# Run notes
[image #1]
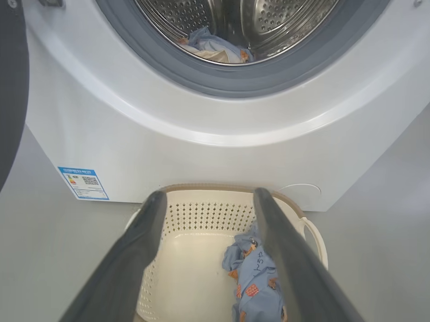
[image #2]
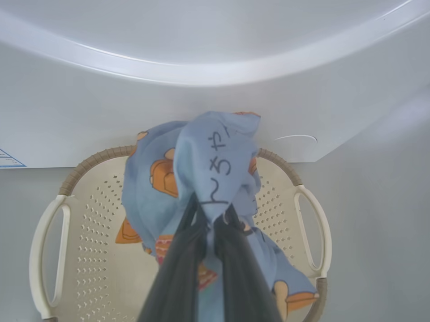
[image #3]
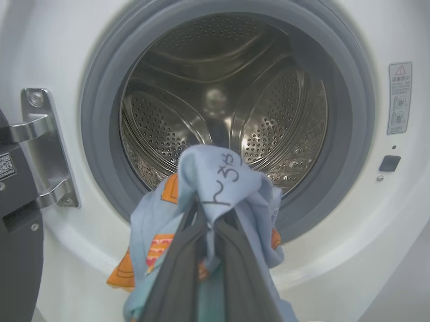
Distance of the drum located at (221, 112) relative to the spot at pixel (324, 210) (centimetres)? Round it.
37cm.
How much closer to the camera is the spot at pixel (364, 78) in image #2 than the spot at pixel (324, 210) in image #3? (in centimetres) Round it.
4cm.
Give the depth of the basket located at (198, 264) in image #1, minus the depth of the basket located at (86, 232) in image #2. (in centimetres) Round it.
16cm.
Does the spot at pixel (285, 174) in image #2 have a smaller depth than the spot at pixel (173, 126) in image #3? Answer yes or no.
Yes.
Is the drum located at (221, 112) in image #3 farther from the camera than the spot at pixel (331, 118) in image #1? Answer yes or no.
Yes.
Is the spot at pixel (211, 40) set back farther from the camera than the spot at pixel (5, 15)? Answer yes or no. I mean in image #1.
Yes.
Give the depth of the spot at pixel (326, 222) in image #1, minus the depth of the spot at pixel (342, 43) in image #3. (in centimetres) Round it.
33cm.
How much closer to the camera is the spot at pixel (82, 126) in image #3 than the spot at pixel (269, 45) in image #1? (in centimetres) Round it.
35cm.
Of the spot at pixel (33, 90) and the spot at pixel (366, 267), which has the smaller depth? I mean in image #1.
The spot at pixel (33, 90).
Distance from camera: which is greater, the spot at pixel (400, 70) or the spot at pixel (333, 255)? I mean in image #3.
The spot at pixel (333, 255).
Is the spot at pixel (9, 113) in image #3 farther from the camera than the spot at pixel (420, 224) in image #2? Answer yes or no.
No.
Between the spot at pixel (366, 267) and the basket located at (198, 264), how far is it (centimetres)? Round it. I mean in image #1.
38cm.
